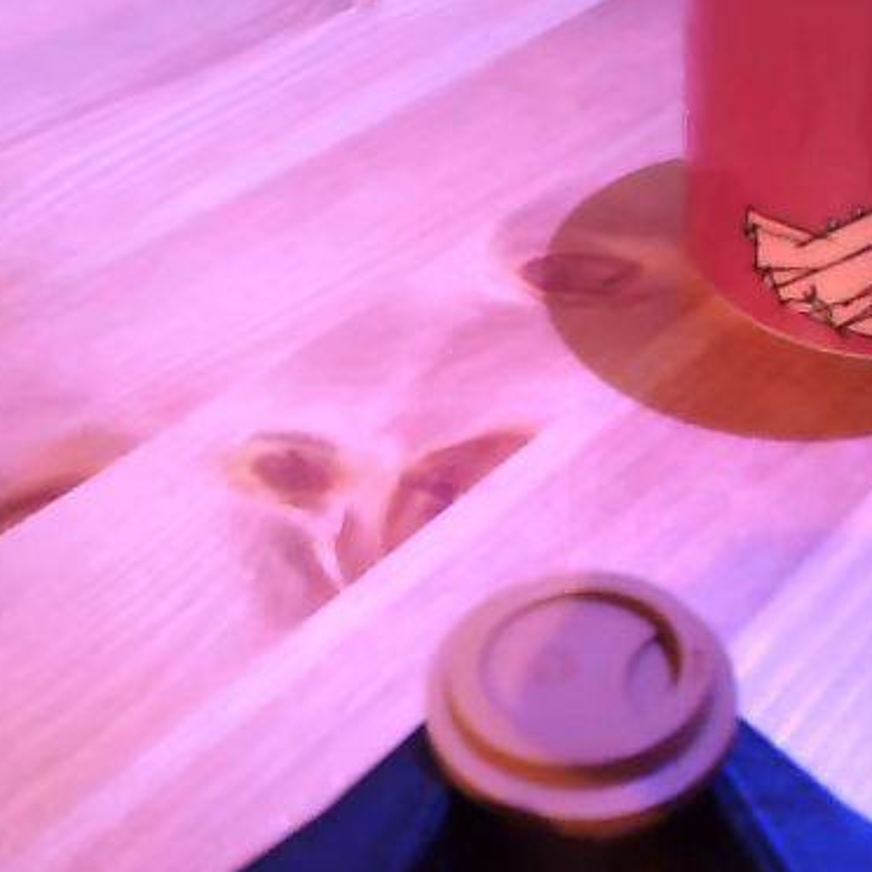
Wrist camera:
**Question:** Please report the distance between the lens and the brown coffee capsule seen at (582,690). (Unit: cm) No need to be exact. Answer in a sentence.
**Answer:** The camera depth at the brown coffee capsule seen at (582,690) is 9 cm.

